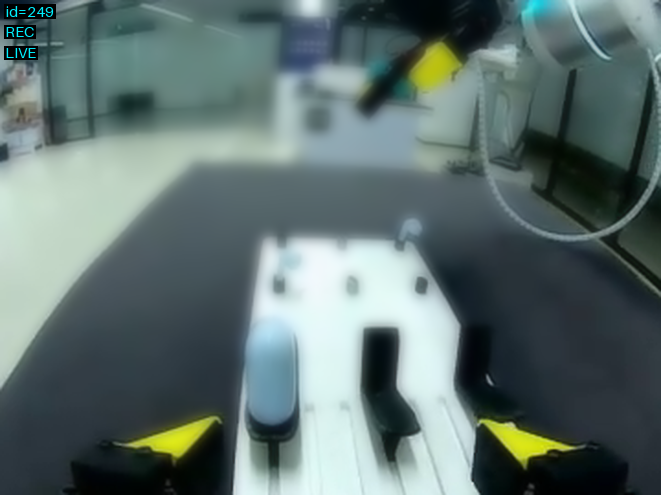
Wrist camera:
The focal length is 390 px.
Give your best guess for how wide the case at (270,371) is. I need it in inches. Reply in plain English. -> 0.9 in wide.
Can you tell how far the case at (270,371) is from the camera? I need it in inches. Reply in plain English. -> 6.4 in, roughly.
